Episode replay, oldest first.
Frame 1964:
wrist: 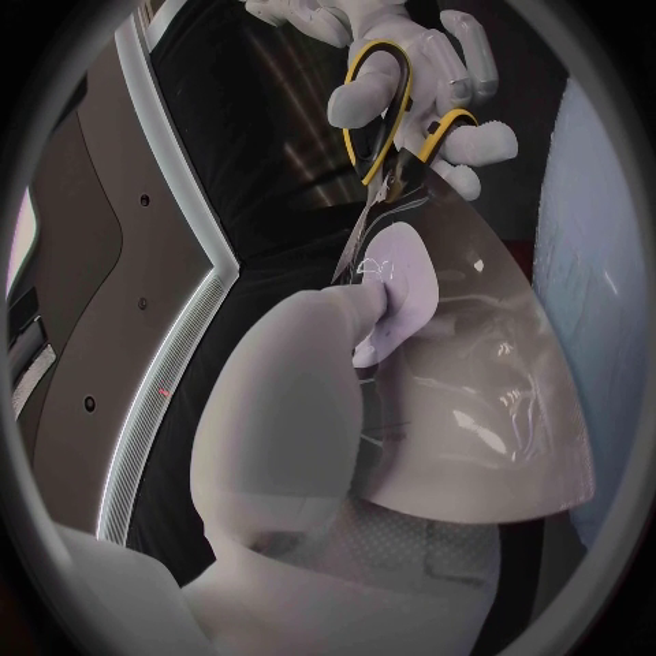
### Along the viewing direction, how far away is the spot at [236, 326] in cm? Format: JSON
{"answer_cm": 113.3}

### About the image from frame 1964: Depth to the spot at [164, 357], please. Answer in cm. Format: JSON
{"answer_cm": 94.9}

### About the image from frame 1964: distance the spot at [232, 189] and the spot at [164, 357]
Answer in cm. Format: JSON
{"answer_cm": 105.5}

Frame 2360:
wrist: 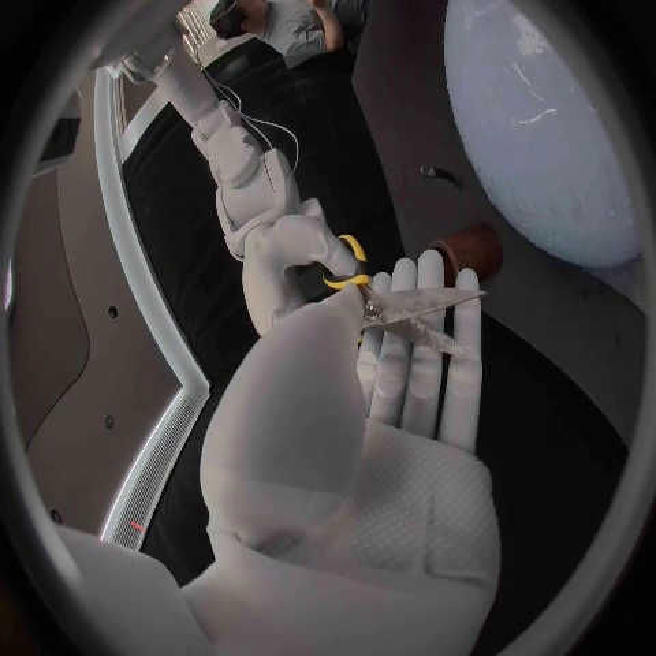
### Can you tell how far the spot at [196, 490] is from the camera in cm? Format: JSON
{"answer_cm": 67.3}

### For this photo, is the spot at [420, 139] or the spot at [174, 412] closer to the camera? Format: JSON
{"answer": "spot at [420, 139]"}

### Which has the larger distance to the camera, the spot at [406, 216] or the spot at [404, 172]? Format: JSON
{"answer": "spot at [406, 216]"}

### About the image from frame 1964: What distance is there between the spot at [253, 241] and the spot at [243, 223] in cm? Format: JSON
{"answer_cm": 14.1}

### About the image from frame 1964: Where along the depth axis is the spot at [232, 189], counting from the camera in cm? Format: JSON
{"answer_cm": 109.4}

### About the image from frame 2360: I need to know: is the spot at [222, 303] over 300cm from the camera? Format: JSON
{"answer": false}

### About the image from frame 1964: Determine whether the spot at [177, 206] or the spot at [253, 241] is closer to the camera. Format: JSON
{"answer": "spot at [177, 206]"}

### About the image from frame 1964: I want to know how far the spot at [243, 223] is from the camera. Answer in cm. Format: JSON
{"answer_cm": 127.6}

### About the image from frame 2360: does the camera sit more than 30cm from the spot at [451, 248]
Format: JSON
{"answer": false}

